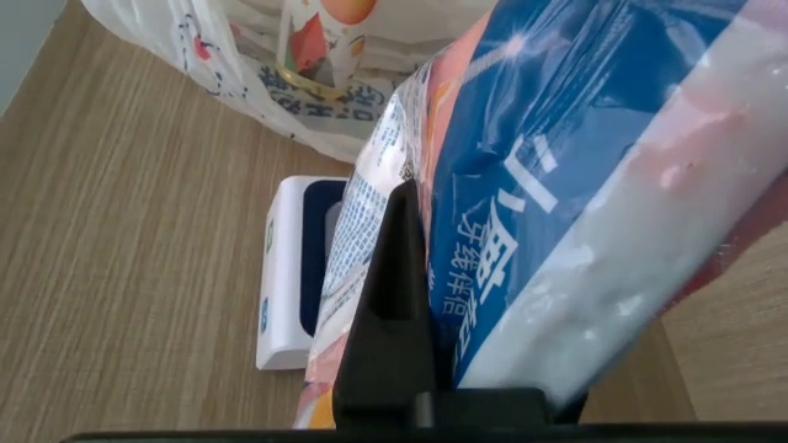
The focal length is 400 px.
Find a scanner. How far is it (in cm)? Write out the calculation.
Pixel: (289, 289)
Edges: (269, 369), (312, 177)
Size in pixels = sqrt((312 - 269)**2 + (369 - 177)**2) = 197 px
Actual size ~ 10.1 cm
Depth = focal length * actual size / size in pixels = 400 * 10.1 / 197 = 20.5 cm
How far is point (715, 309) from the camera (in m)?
0.301
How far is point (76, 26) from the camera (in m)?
0.283
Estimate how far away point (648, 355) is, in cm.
32.8
